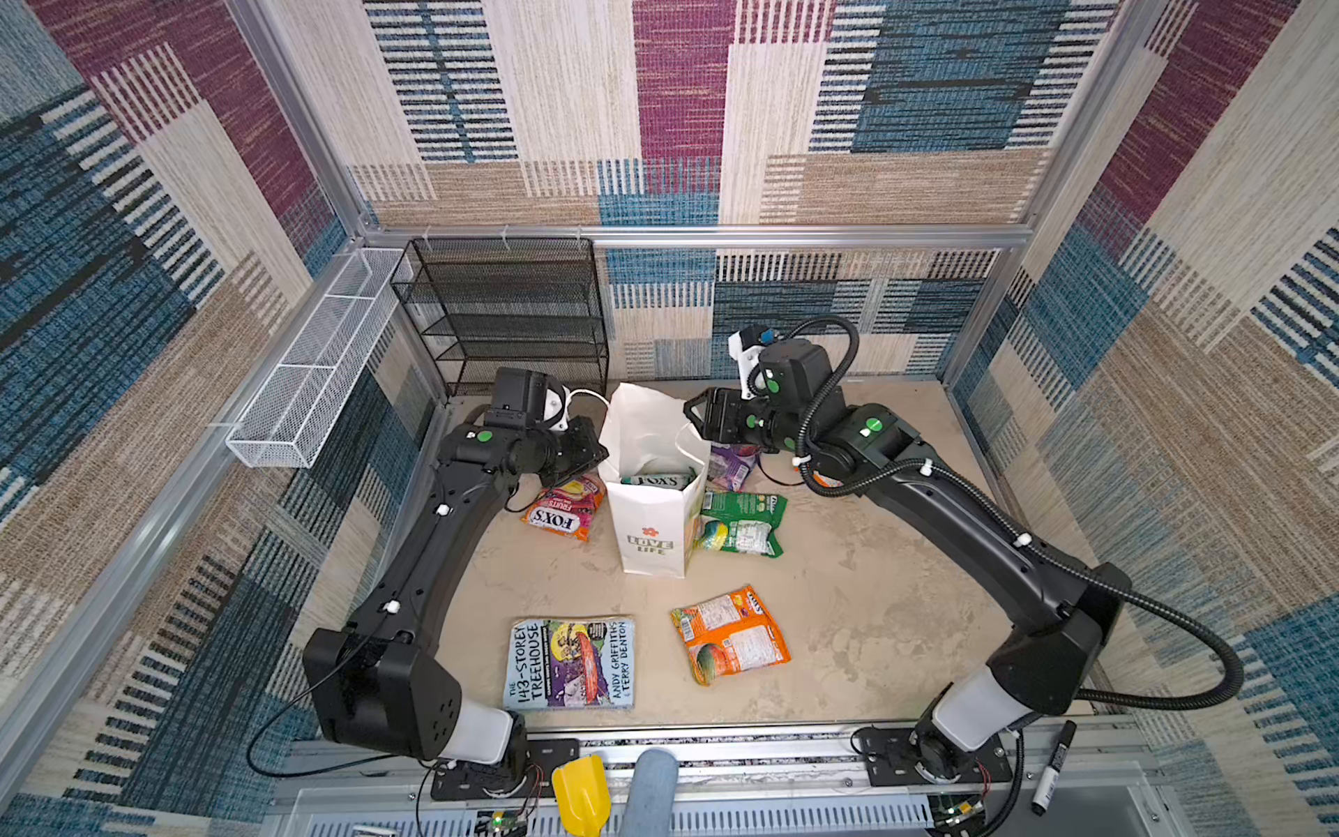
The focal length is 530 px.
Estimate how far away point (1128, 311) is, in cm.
78.0
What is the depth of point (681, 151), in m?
0.876
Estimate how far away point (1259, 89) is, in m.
0.598
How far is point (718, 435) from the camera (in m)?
0.630
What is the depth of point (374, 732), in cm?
42.9
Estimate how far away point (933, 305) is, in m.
1.143
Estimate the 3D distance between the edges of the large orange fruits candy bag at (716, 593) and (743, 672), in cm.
13.0
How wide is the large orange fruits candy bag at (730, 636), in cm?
14.6
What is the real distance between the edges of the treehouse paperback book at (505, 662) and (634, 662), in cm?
19.7
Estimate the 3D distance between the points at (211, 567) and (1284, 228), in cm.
128.9
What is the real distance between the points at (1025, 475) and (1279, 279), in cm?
51.1
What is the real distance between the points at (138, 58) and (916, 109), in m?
0.996
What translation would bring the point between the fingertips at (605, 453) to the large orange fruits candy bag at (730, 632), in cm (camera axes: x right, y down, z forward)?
19.4, 28.7, 3.5
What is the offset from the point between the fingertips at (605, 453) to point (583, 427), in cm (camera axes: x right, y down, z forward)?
-1.6, -3.8, -10.1
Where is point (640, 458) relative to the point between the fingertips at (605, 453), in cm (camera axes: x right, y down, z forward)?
3.9, 1.8, 21.3
